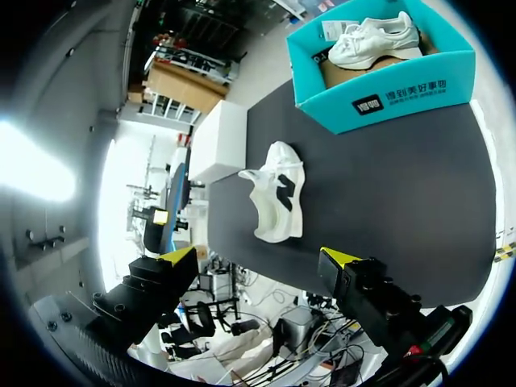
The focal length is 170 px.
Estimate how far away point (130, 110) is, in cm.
362.1
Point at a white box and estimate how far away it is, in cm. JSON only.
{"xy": [218, 157], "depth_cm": 62.6}
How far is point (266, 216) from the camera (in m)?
0.463
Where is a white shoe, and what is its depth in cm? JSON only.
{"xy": [278, 181], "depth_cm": 43.7}
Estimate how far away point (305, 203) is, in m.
0.449
